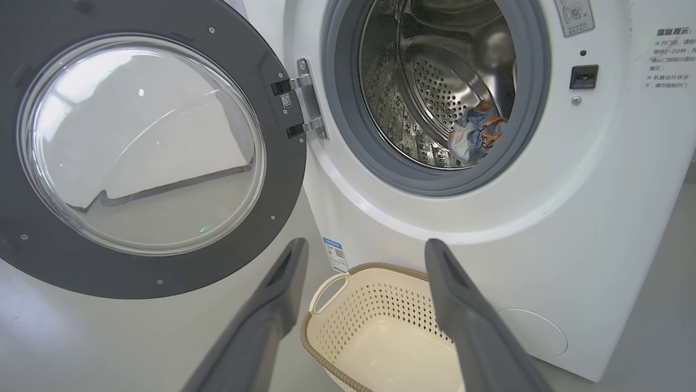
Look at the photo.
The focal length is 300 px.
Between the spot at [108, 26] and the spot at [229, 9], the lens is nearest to the spot at [108, 26].
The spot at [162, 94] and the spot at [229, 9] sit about 148 millimeters from each other.
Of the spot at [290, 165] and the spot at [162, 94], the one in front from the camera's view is the spot at [162, 94].
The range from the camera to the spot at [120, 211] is 382 millimeters.
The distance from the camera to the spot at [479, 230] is 423 millimeters.
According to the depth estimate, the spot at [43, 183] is 337 millimeters from the camera.
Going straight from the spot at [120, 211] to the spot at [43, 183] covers 82 millimeters.
